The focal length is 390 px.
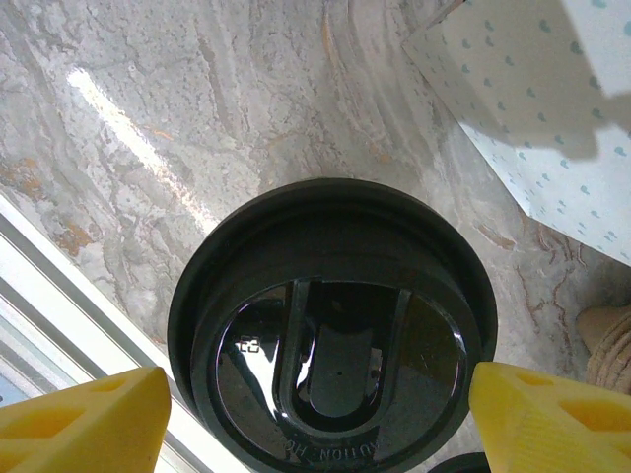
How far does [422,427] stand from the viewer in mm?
99

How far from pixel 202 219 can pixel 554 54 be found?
16.8cm

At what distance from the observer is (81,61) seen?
0.597 feet

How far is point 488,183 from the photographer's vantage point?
202 millimetres

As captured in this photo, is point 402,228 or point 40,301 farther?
point 40,301

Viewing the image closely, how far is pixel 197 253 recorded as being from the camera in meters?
0.096

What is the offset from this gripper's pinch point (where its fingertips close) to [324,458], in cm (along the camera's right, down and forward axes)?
(0.1, 2.3, 0.7)

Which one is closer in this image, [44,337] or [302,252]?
[302,252]

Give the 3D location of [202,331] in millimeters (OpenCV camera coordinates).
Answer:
(-26, 22, 88)

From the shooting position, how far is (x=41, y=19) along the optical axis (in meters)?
0.177

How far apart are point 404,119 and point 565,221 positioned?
0.086 meters

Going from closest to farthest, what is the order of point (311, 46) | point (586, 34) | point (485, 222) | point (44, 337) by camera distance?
1. point (586, 34)
2. point (311, 46)
3. point (485, 222)
4. point (44, 337)

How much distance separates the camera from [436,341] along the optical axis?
8.8cm

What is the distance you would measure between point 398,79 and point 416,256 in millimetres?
130

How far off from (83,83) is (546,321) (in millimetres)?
283

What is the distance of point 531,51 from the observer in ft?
0.318

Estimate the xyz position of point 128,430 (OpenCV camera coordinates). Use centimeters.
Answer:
(-3.7, 3.8, 7.6)

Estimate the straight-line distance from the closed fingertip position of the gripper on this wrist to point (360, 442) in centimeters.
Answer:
2.1

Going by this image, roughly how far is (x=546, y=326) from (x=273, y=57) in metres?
0.215

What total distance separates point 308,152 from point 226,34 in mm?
66

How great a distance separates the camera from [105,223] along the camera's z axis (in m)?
0.207

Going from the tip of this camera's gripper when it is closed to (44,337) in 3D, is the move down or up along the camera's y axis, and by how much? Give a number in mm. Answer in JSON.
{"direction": "down", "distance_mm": 25}

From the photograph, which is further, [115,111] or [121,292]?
[121,292]

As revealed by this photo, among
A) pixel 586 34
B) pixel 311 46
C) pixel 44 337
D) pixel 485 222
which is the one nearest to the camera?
pixel 586 34

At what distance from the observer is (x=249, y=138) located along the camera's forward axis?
0.194m

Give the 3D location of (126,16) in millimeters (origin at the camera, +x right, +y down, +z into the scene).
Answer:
(-88, -102, 176)

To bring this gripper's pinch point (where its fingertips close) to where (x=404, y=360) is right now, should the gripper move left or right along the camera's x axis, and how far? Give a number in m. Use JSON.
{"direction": "right", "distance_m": 0.019}
